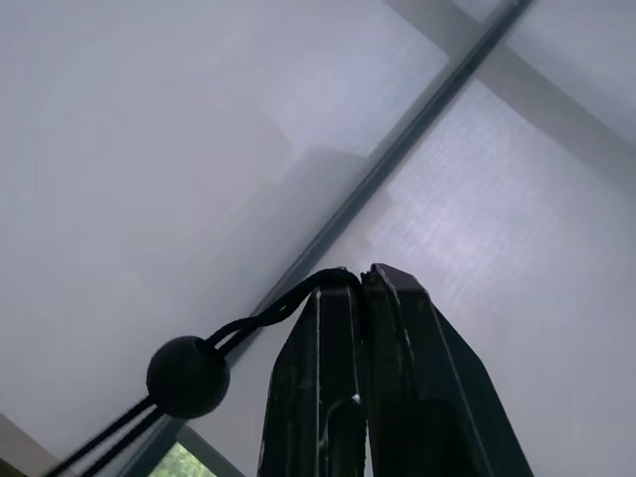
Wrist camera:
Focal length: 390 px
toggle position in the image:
(186, 376)
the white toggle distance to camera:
Not in frame
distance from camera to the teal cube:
No teal cube in this image
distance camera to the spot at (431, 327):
0.070 m
